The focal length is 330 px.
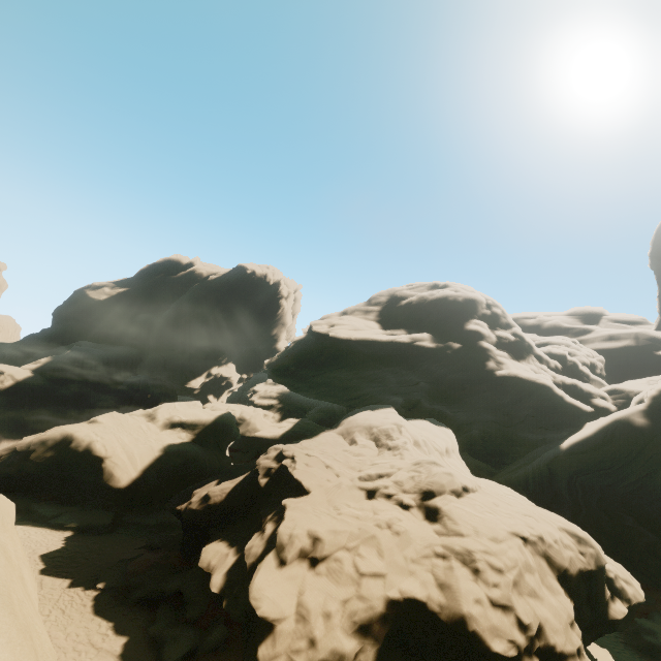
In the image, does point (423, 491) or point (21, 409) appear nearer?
point (423, 491)

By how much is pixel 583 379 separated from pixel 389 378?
89.6 feet

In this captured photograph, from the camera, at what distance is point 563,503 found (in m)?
27.3

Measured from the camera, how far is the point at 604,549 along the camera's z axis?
25.2 metres

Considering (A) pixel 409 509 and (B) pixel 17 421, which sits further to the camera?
(B) pixel 17 421

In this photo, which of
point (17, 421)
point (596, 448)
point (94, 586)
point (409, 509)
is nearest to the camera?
point (409, 509)

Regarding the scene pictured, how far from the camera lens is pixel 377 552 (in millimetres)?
11625

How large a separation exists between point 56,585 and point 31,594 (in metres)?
16.3

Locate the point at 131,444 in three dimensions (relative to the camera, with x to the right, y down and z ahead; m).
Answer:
(-16.19, 9.29, 26.91)

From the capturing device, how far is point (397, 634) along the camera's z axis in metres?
9.76

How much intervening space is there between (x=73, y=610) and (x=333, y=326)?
24479mm

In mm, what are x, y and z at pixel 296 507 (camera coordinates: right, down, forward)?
(-1369, 7223, 13477)

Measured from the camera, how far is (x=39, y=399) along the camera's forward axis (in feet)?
133

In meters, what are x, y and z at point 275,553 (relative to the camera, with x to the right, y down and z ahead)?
(-1.93, 7.77, 11.53)

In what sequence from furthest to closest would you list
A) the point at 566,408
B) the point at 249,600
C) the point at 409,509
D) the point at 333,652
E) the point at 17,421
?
the point at 17,421 → the point at 566,408 → the point at 409,509 → the point at 249,600 → the point at 333,652

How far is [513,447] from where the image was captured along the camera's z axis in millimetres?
37375

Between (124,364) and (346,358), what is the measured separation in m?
39.9

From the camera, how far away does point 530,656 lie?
9.66 meters

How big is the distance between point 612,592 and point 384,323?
998 inches

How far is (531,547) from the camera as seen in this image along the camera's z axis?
12680mm

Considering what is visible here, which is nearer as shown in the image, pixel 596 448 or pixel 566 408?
pixel 596 448

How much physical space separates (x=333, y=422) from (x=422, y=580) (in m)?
29.5

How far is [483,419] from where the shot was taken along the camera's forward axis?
36.7 meters
